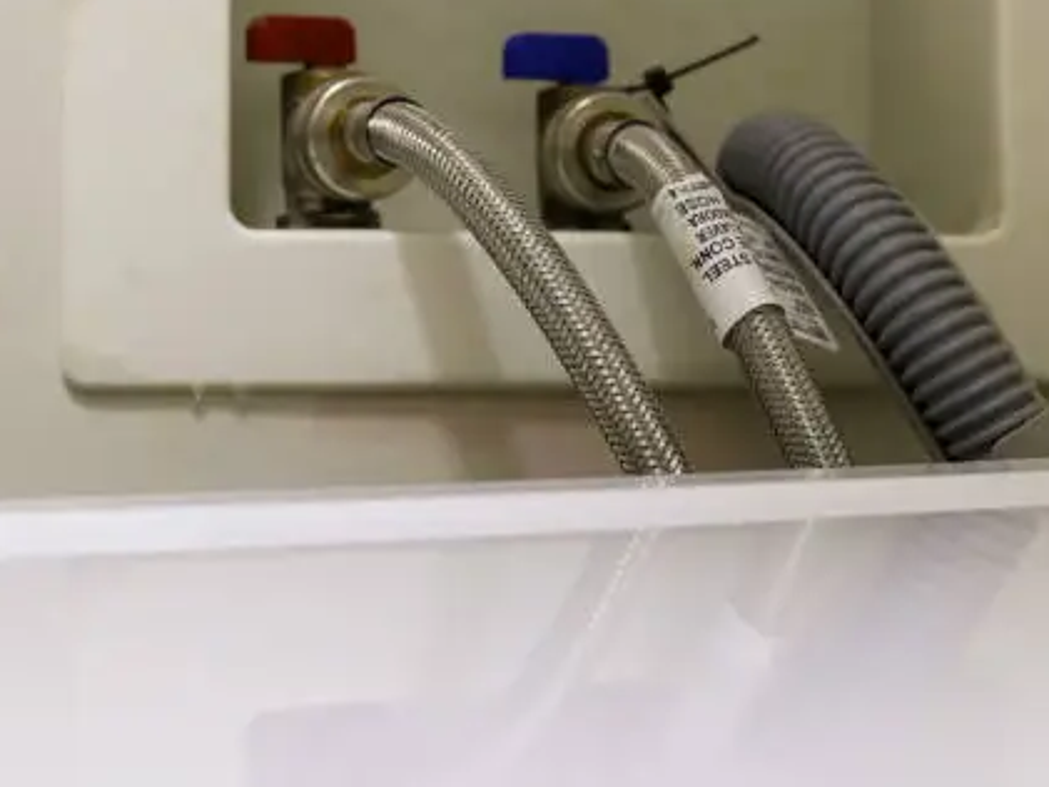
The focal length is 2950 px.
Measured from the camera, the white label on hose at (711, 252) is 74.1 centimetres away.
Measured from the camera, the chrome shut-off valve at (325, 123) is 77.4 centimetres away.
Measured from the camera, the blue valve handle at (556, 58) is 80.5 centimetres away.
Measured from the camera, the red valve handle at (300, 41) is 78.3 centimetres away.
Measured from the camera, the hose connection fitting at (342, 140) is 77.3 centimetres away.
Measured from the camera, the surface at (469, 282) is 77.8 centimetres away.
